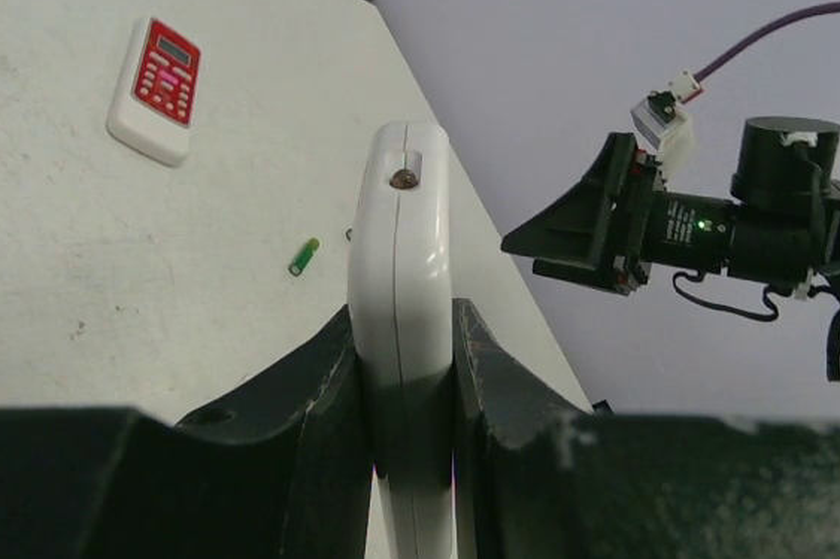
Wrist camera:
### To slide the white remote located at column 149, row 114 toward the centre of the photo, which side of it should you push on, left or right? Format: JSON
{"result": "left"}

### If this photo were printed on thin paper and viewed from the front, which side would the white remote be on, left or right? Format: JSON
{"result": "left"}

